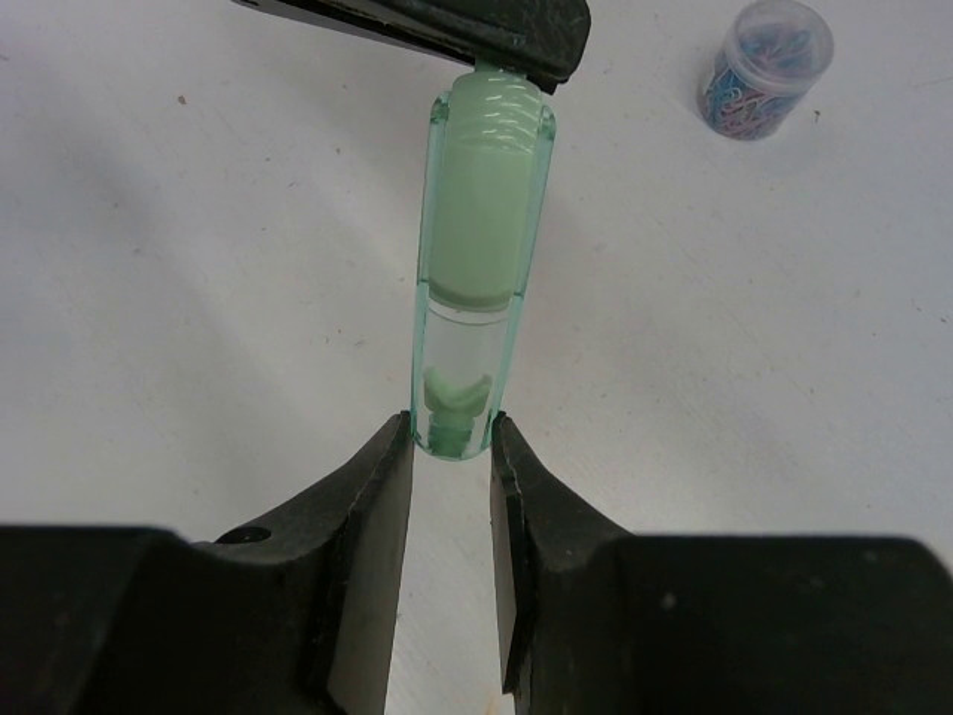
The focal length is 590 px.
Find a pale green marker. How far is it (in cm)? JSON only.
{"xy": [492, 125], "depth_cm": 12.2}
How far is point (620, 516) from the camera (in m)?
0.308
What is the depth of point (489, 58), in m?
0.112
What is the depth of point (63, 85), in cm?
36.3
